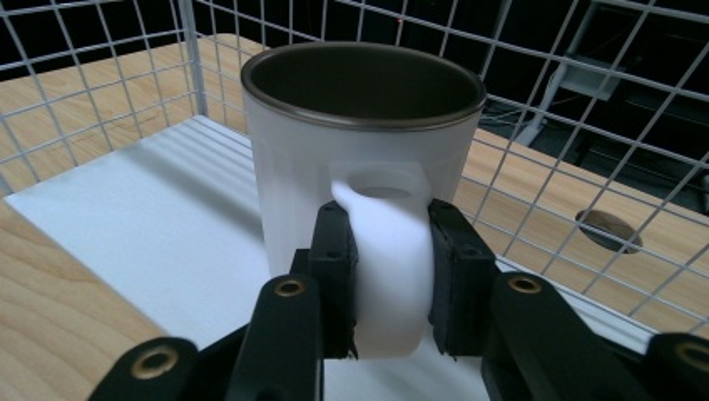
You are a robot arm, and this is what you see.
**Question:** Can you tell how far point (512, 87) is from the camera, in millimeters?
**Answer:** The camera is 1967 millimeters from point (512, 87).

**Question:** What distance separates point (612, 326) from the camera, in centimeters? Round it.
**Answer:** 20 centimeters from the camera.

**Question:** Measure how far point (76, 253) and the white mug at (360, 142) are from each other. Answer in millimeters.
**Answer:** Best guess: 200 millimeters.

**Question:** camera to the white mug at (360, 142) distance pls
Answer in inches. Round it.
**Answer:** Approximately 3 inches.

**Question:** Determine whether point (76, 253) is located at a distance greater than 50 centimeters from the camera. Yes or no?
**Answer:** No

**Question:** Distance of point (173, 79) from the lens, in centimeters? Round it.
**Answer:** Roughly 41 centimeters.

